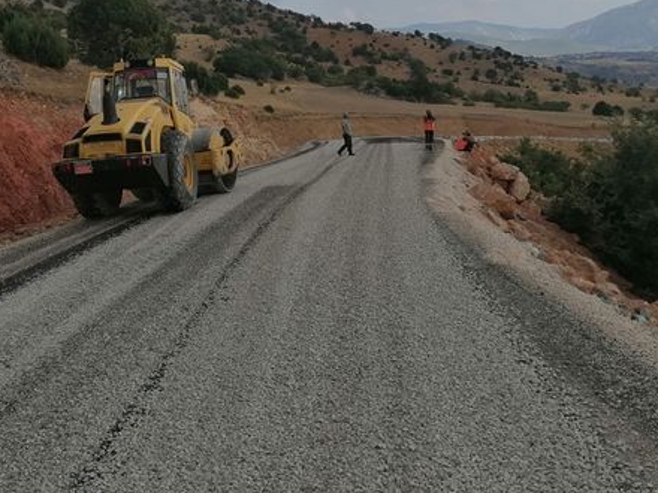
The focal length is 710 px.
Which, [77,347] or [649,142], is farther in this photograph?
[649,142]

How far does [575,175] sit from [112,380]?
106 ft

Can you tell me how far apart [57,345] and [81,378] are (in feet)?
3.27

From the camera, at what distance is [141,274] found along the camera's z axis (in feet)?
31.7

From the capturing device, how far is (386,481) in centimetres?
460

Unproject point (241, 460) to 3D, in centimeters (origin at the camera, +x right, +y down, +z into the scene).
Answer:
(-61, 148, 490)

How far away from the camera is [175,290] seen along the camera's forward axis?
882 cm

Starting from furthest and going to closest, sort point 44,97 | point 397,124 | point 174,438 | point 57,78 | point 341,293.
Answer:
point 397,124
point 57,78
point 44,97
point 341,293
point 174,438

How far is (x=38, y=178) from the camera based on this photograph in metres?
18.9

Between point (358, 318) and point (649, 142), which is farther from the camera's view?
point (649, 142)

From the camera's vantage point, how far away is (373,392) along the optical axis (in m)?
5.88

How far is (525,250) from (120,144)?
783 centimetres

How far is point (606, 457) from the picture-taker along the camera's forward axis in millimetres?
4886

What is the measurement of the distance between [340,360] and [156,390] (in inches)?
65.6

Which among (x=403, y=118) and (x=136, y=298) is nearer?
(x=136, y=298)

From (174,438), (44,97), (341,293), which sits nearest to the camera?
(174,438)

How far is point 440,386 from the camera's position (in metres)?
5.98

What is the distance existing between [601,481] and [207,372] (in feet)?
11.0

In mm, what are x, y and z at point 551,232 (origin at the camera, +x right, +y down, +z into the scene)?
(7112, -454, 23082)

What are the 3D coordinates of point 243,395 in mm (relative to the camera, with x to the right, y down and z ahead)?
(-716, 1237, 5898)

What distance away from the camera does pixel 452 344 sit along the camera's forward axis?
22.6 feet

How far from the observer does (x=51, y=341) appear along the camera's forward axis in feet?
23.8

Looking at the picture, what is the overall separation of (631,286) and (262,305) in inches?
695
